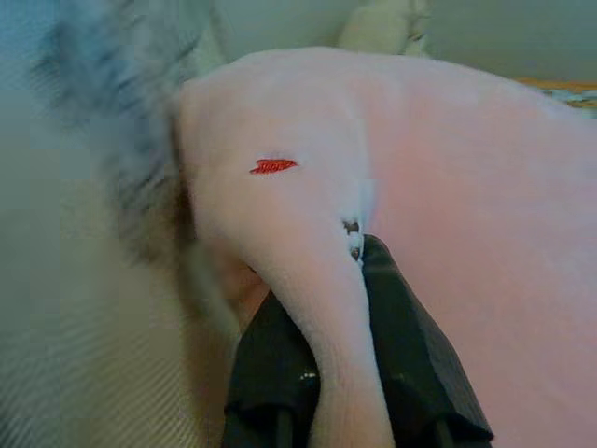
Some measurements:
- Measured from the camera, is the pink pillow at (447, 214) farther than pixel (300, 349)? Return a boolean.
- True
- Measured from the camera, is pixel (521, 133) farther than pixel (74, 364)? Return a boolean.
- True
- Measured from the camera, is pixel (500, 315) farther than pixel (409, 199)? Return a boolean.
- False
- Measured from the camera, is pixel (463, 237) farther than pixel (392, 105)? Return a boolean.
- False
